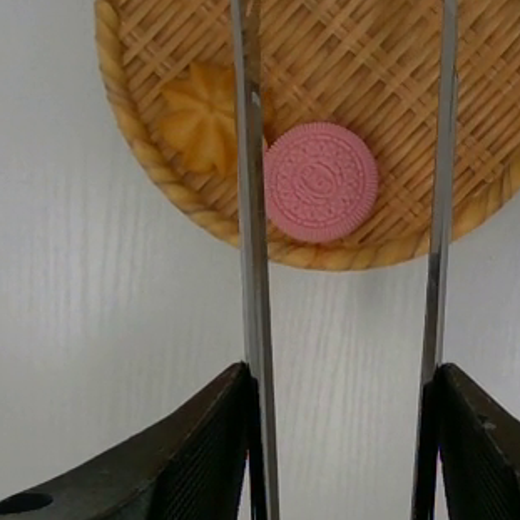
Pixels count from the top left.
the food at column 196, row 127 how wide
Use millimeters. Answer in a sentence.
The breadth of the food at column 196, row 127 is about 27 mm.
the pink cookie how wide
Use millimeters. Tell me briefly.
The breadth of the pink cookie is about 41 mm.
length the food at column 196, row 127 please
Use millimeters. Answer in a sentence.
At full length, the food at column 196, row 127 measures close to 39 mm.
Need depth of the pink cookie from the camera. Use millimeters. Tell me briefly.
The scene depth at the pink cookie is 240 mm.
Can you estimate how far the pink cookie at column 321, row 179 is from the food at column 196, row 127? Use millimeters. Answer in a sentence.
The food at column 196, row 127 and the pink cookie at column 321, row 179 sit about 49 mm from each other.
